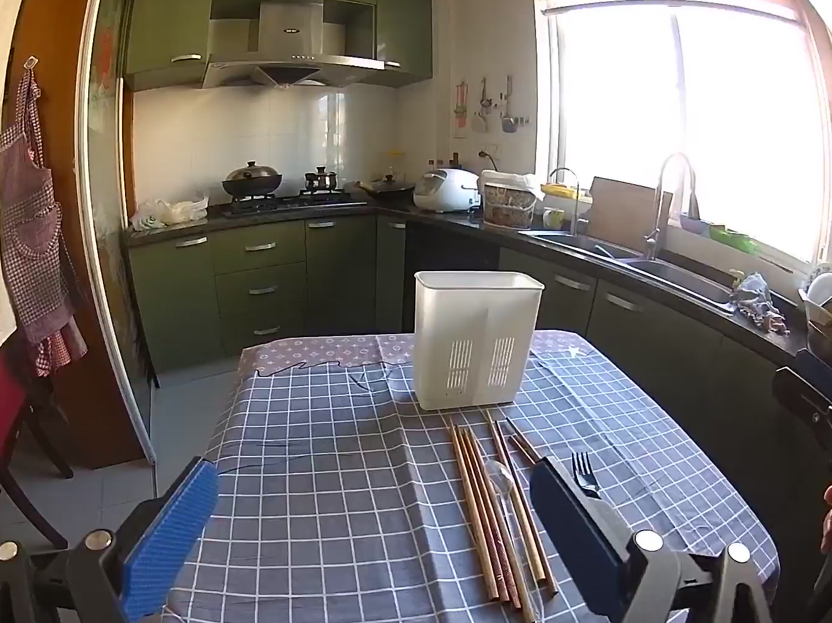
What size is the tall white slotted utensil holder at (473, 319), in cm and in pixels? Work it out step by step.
Actual size ≈ 16.3 cm
Edge pixels: (476, 404), (479, 272)
Size in pixels = √((479 − 476)² + (404 − 272)²) = 132 px
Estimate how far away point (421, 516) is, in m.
0.31
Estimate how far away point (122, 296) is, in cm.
131.6
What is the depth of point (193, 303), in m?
1.66
